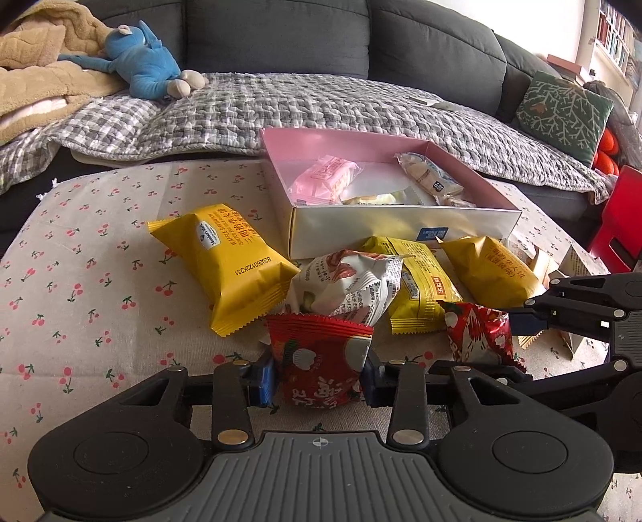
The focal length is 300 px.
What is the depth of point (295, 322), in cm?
12.4
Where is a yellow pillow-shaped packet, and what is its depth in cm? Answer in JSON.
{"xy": [415, 312], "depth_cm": 18.2}
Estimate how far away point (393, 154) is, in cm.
39.9
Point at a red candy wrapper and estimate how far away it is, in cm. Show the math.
Pixel: (319, 354)
Opposite edges: (272, 355), (362, 367)
Size in pixels = sqrt((362 - 272)^2 + (367 - 355)^2) = 91 px
Actual size: about 3.8 cm
Distance from the camera = focal length * actual size / size in pixels = 300 * 3.8 / 91 = 12.5 cm
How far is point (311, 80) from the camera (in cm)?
65.0
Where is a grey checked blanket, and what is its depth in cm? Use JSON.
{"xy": [224, 117], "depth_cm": 36.1}
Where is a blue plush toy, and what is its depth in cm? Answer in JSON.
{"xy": [137, 55], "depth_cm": 43.7}
